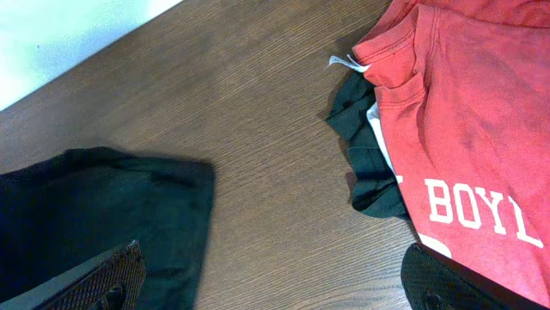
Operator: What's the sideways correction so the jaws line up with the T-shirt @ x=457, y=72 (centimeters)?
Robot: right by 17.9 centimetres
Operator: can u tell if the dark garment @ x=376, y=201 is left or right of gripper
Robot: right
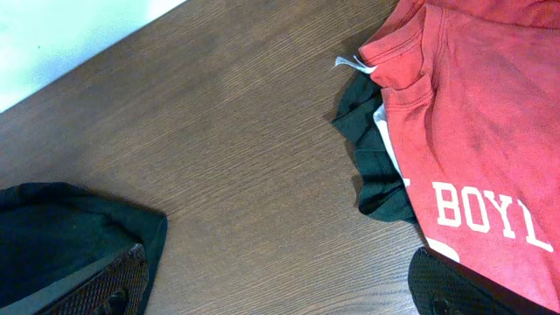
Operator: What's the sideways correction so the jaws line up with the T-shirt @ x=465, y=73 (centimeters)?
Robot: right by 17.9 centimetres
Operator: can u tell if the dark garment @ x=383, y=204 is left or right of gripper
Robot: right
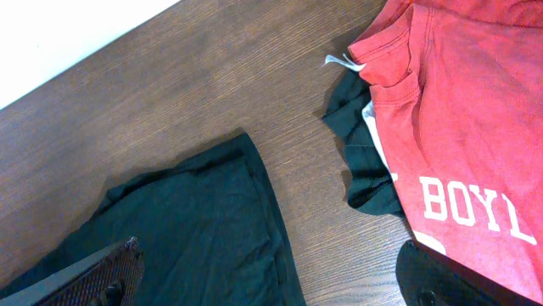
Operator: What's the sideways correction so the jaws line up with the dark garment @ x=374, y=200 (centimeters)?
Robot: right by 10.9 centimetres
Operator: can u tell if the T-shirt @ x=453, y=70 is left or right of gripper
Robot: right
